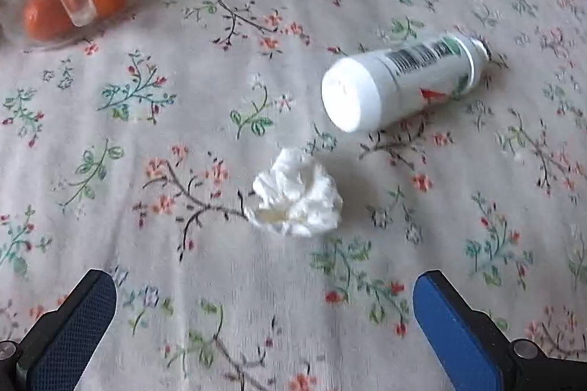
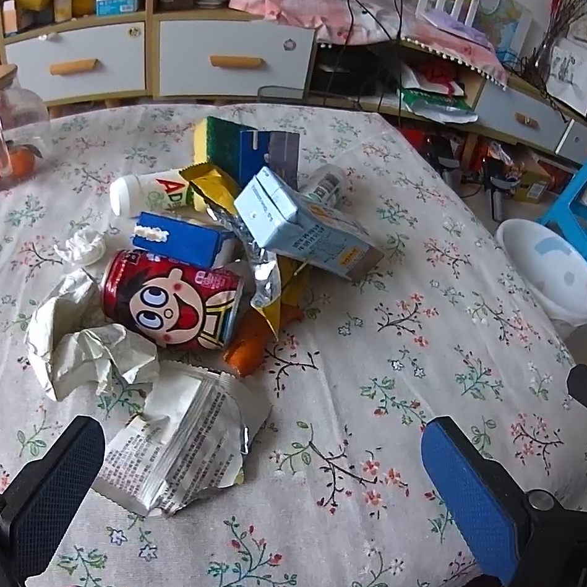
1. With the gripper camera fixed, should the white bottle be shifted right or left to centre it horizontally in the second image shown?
right
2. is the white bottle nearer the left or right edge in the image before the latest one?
right
